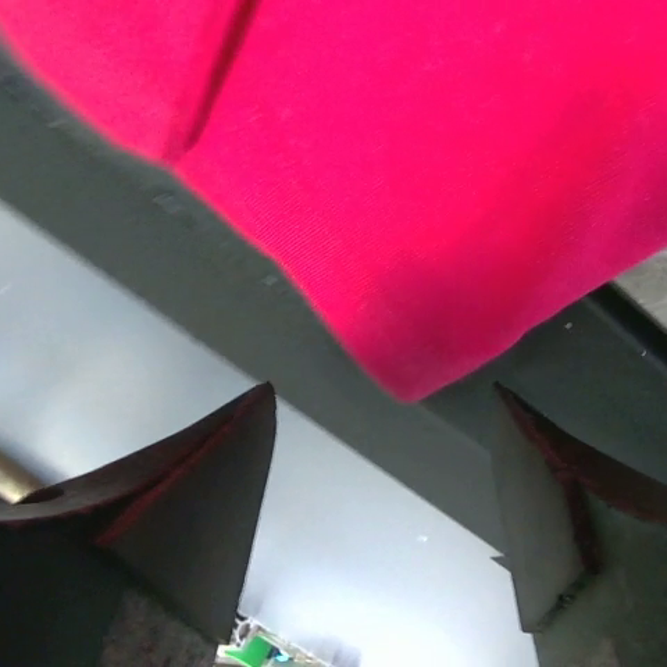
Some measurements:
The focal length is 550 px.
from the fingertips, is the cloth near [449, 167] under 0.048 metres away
No
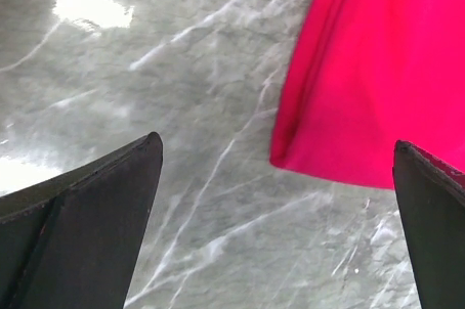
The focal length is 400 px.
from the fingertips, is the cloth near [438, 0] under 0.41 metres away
Yes
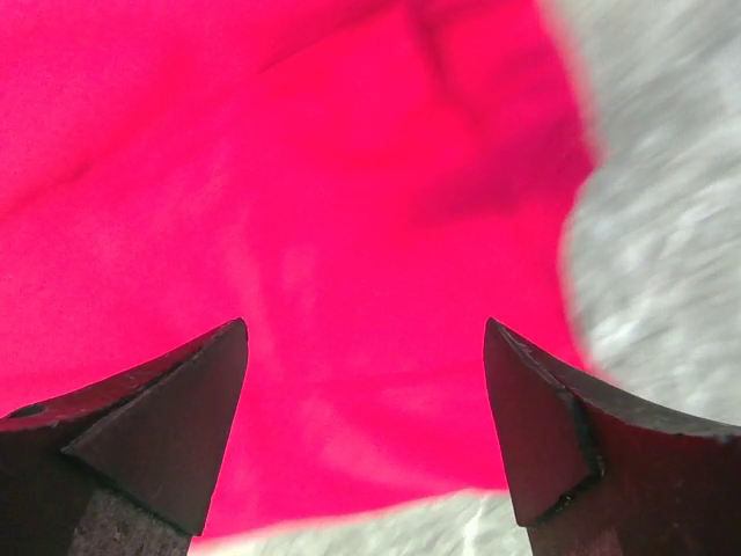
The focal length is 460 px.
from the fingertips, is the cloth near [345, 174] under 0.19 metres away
Yes
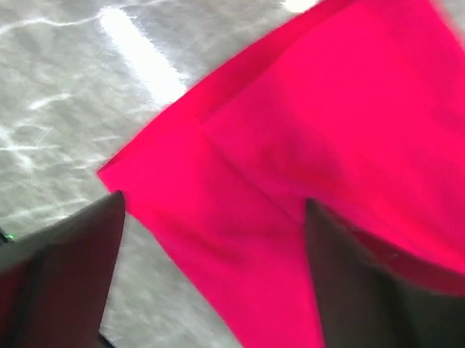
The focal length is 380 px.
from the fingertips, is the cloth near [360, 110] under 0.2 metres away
Yes
